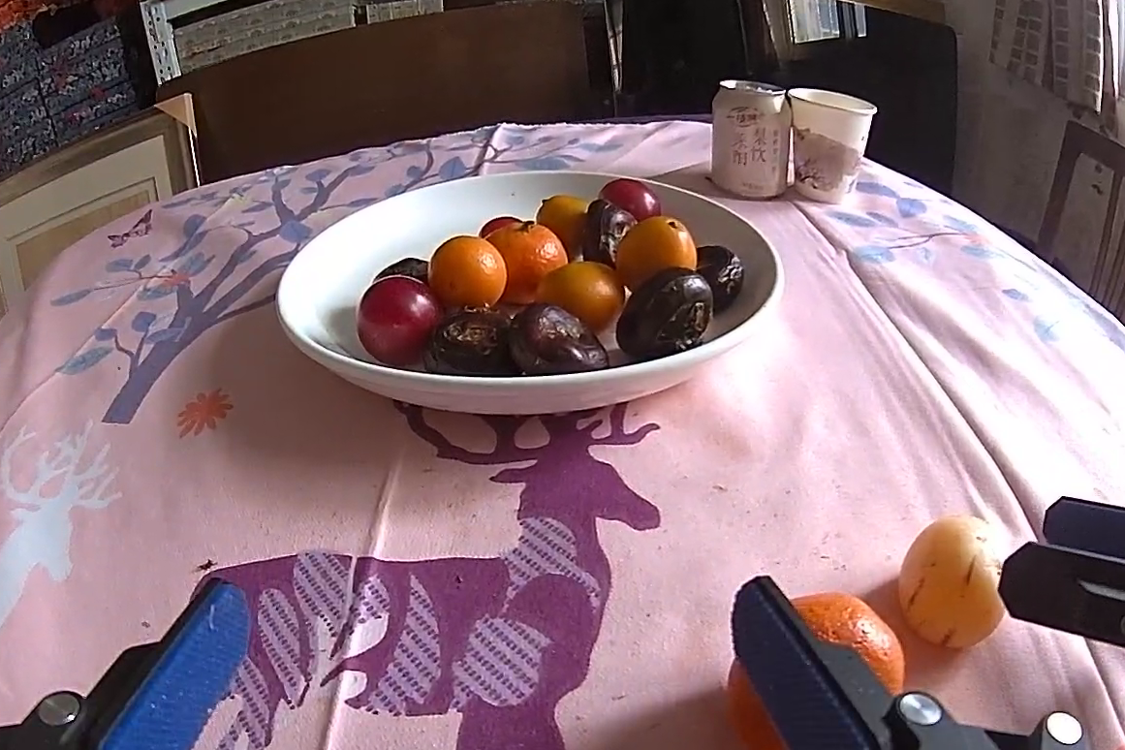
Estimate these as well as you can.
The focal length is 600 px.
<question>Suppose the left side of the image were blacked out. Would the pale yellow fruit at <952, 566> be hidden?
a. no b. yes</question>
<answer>a.</answer>
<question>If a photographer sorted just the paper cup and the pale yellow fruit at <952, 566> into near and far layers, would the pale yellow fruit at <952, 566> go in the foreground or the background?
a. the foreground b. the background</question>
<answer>a.</answer>
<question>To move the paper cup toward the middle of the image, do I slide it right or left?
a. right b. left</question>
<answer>b.</answer>
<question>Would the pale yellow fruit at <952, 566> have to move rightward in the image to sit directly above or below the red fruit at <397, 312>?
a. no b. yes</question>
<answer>a.</answer>
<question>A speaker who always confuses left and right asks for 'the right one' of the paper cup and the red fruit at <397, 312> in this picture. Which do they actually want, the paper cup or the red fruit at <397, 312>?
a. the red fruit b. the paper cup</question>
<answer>a.</answer>
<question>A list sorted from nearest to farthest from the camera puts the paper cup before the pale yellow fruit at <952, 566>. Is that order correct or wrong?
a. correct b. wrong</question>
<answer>b.</answer>
